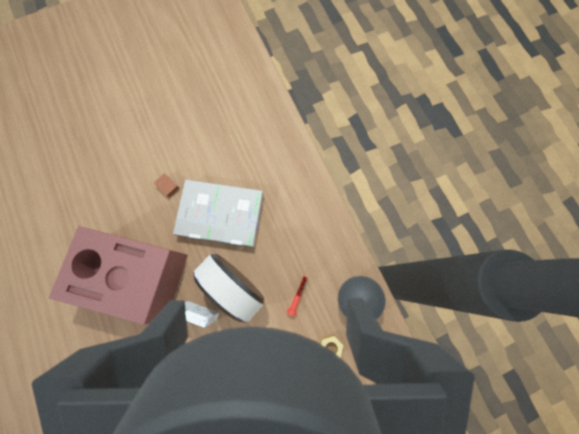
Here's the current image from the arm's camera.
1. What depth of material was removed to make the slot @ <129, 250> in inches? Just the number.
0.2
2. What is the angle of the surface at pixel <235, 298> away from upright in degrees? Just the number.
66
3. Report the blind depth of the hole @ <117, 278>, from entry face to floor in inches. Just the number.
0.2
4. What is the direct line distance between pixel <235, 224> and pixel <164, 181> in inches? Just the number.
4.6
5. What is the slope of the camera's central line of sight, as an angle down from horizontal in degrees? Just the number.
78
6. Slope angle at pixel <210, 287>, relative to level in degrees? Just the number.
14
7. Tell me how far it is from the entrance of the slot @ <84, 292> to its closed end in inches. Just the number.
0.2
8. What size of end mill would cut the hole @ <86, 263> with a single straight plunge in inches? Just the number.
1.3
